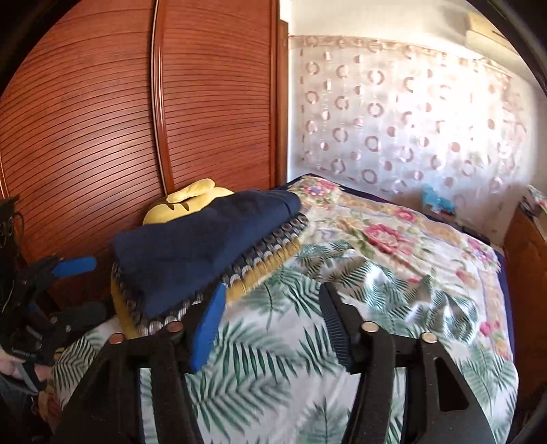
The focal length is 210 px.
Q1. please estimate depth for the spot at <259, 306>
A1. 31.2 centimetres

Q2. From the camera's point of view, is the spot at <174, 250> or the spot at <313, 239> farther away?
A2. the spot at <313, 239>

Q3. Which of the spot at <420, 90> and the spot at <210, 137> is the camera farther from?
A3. the spot at <420, 90>

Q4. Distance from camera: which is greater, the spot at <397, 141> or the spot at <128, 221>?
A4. the spot at <397, 141>

